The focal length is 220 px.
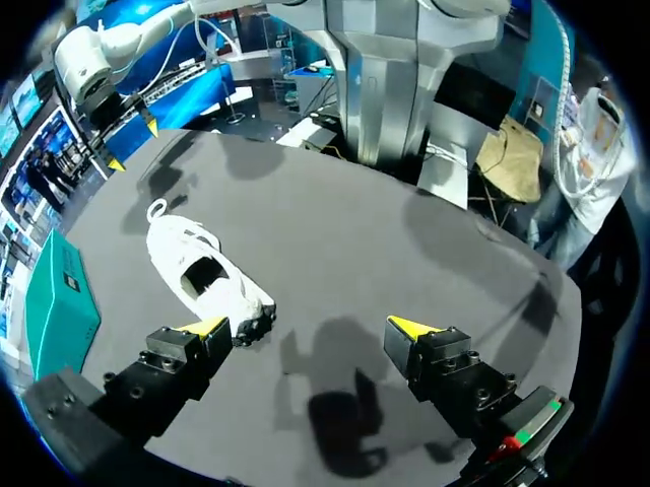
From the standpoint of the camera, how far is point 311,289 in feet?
0.990

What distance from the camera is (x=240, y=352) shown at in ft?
0.835

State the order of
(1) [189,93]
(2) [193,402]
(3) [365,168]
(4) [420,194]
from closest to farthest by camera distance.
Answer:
1. (2) [193,402]
2. (4) [420,194]
3. (3) [365,168]
4. (1) [189,93]

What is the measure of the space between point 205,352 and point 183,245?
21.6 cm

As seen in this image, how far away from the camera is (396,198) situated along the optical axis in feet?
1.260

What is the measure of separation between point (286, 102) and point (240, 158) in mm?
2272

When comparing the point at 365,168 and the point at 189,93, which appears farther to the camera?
the point at 189,93

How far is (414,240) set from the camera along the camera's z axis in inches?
13.16

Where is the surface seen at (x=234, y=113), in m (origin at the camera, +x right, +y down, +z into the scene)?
(-1.104, -1.707, 2.297)

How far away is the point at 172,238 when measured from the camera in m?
0.249

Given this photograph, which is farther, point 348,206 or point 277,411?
point 348,206

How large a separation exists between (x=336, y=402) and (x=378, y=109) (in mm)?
722

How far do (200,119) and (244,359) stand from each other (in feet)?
10.898

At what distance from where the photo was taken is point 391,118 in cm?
57.9

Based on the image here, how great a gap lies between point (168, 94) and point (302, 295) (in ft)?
8.896

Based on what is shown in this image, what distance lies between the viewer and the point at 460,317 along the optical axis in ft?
0.854

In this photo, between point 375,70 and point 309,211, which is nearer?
point 309,211

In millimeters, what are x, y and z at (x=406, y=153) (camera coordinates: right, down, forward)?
(338, -341, 722)

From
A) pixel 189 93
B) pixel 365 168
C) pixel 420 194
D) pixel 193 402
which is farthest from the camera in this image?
pixel 189 93

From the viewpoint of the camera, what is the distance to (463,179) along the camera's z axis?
727mm

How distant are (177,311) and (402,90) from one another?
0.776 meters

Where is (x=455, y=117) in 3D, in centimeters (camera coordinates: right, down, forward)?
(65.5, -60.1, 73.9)

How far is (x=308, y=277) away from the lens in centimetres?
31.2
